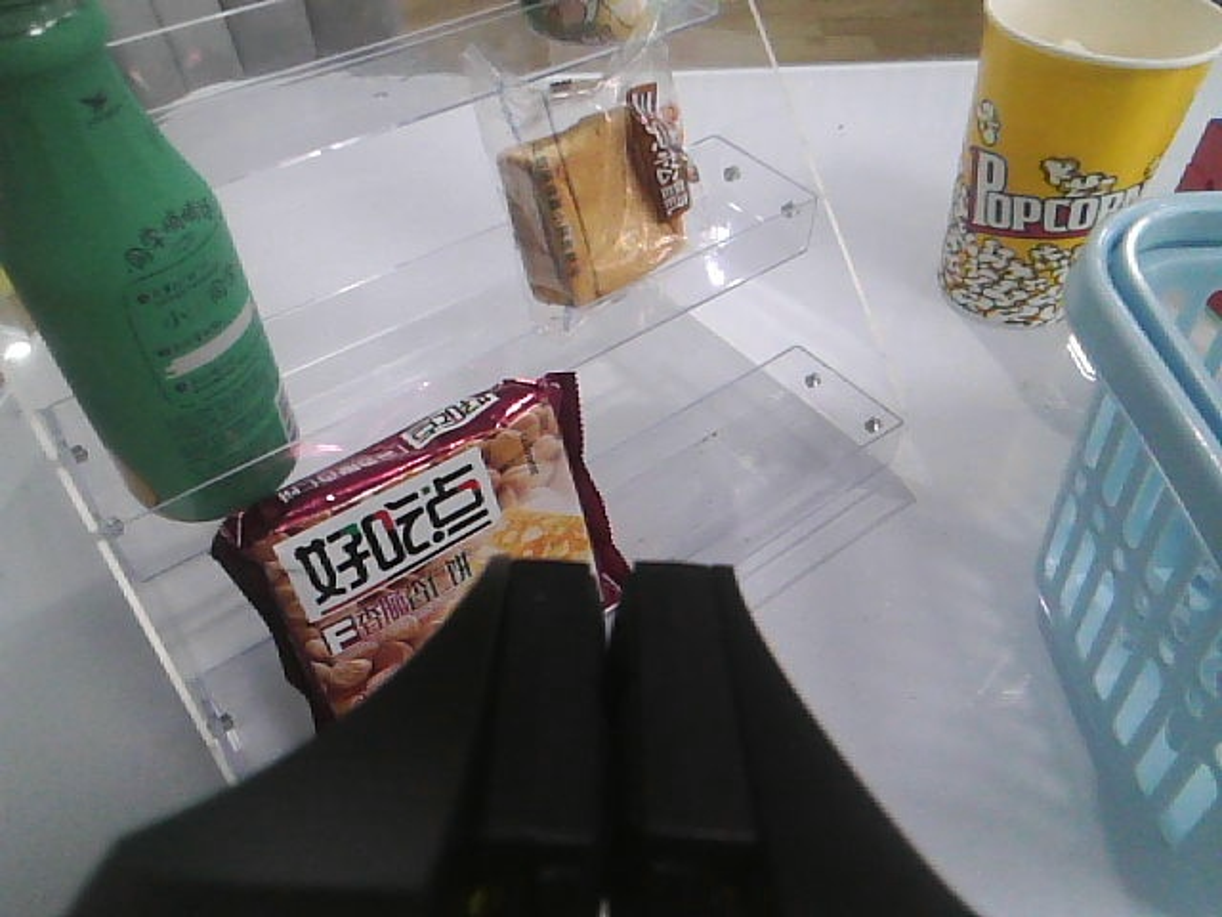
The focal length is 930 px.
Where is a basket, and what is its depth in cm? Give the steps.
Position in the image: (1131, 558)
Opposite edges: (1129, 209), (1129, 801)
Size in the image = 801 - 209 = 592 px
Real size ≈ 22.3 cm
Distance from the camera = focal length * real size / size in the image = 930 * 22.3 / 592 = 35.0 cm
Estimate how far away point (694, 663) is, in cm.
9.2
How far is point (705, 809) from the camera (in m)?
0.07
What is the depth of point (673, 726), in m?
0.08
